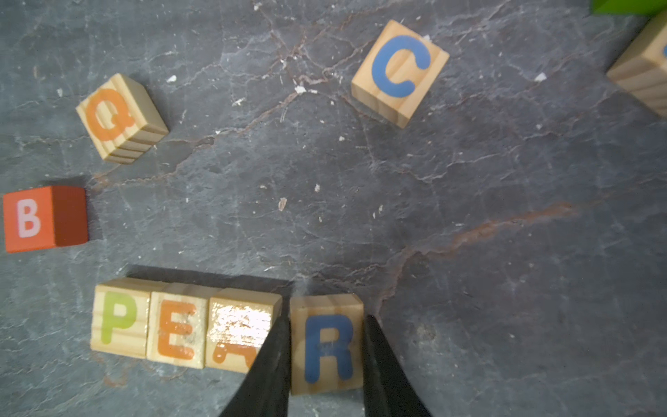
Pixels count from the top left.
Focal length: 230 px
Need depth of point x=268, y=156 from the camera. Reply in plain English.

Measured from the camera, point x=268, y=156 is 12.1 cm away.

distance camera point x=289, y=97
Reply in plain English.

In camera coordinates, point x=289, y=97 has a depth of 12.0 cm.

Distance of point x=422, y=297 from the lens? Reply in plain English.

The z-distance from the camera to point x=422, y=297 is 11.0 cm.

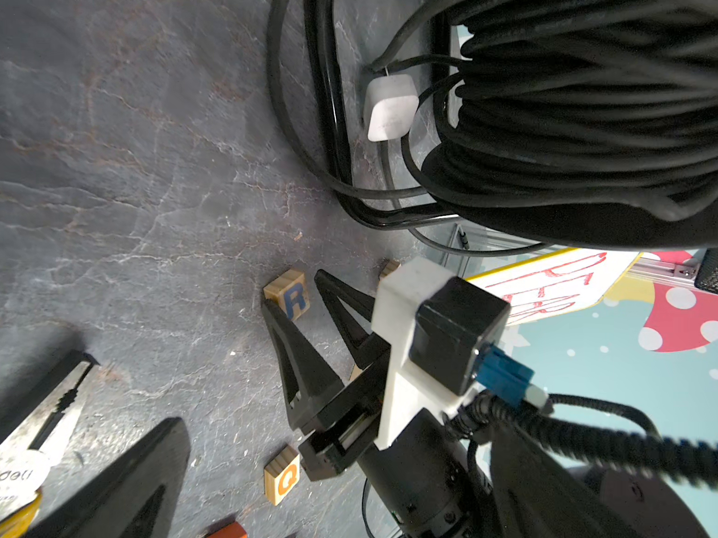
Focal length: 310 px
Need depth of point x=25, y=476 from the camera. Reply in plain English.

Measured from the camera, point x=25, y=476 is 11.0 cm away.

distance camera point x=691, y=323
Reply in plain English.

In camera coordinates, point x=691, y=323 has a depth of 71.6 cm.

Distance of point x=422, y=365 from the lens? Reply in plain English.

The z-distance from the camera to point x=422, y=365 is 13.0 cm.

